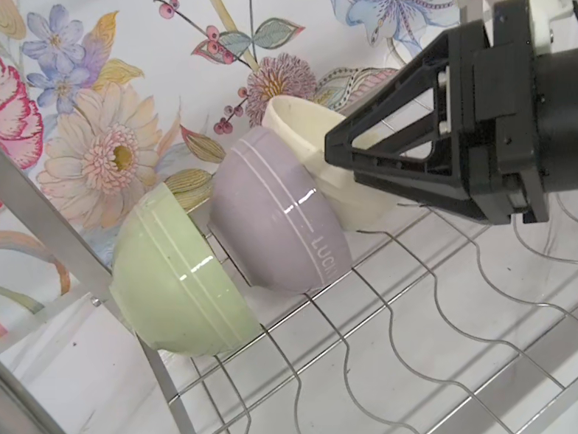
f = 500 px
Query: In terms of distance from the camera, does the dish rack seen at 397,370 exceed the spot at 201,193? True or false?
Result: False.
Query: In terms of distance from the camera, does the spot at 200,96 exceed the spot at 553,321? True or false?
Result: True.
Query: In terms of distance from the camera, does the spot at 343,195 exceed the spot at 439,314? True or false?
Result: False.
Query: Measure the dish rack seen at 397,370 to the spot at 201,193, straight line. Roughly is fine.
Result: 31 centimetres.
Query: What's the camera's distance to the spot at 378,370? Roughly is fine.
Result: 34 centimetres.
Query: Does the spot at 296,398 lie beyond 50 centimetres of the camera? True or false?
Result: False.
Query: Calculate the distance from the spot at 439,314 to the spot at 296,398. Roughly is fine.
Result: 12 centimetres.
